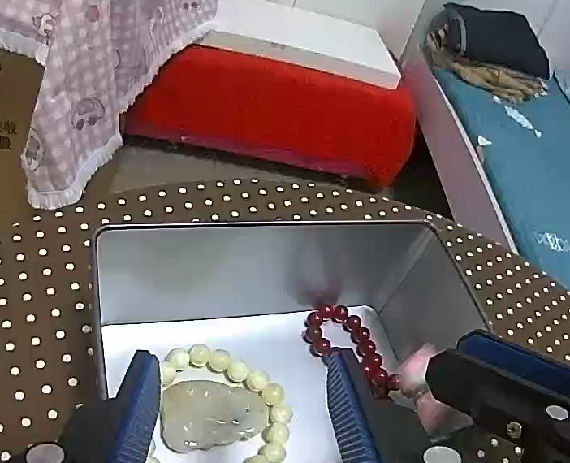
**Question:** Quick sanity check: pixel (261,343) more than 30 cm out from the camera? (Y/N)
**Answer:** N

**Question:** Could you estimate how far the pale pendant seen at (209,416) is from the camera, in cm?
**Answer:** ~19.2 cm

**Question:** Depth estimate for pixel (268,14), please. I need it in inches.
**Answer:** ~52.0 in

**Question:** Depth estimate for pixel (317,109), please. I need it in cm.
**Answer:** ~128.3 cm

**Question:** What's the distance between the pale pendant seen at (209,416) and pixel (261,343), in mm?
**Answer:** ~49 mm

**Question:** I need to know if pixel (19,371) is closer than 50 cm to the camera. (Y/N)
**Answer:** Y

